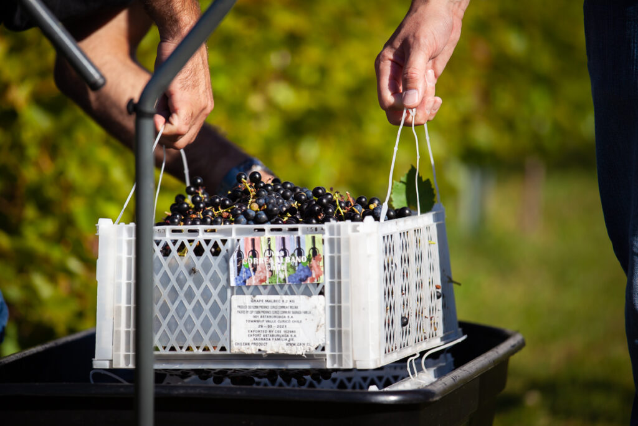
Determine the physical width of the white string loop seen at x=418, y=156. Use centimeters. 5.3cm.
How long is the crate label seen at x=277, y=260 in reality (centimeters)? 11.1cm.
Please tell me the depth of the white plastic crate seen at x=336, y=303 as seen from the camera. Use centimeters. 124.2cm.
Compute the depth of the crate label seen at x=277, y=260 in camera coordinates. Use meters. 1.244m.
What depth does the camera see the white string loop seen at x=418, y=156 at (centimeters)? 145.6cm.
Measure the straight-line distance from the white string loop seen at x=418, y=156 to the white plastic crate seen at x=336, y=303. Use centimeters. 30.5cm.
